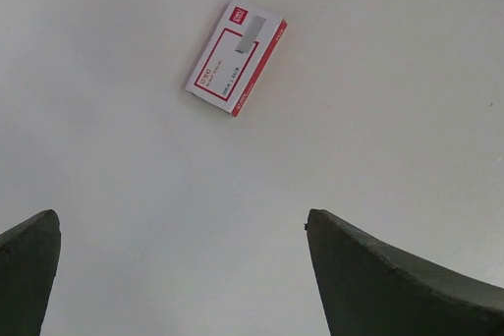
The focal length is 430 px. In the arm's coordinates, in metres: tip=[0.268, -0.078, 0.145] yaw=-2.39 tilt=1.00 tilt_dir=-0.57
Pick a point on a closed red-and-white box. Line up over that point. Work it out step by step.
Closed red-and-white box: at (235, 56)
Spot straight below the gripper: (260, 212)
Error right in the image: about -0.014 m
Error up in the image: about 0.104 m
Image right, in the arm's axes = (cos(yaw), sin(yaw)) = (cos(-2.39), sin(-2.39)) = (-0.731, -0.683)
Image up, in the arm's axes = (-sin(yaw), cos(yaw)) = (0.683, -0.731)
Move = error right * image right + error up * image up = -0.014 * (-0.731, -0.683) + 0.104 * (0.683, -0.731) = (0.081, -0.066) m
Goal = tip + move = (0.268, -0.078) + (0.081, -0.066) = (0.349, -0.144) m
Distance to move = sqrt(0.081^2 + (-0.066)^2) = 0.104 m
Lined up before moving (within 0.02 m)? 0.104 >= 0.02, so no
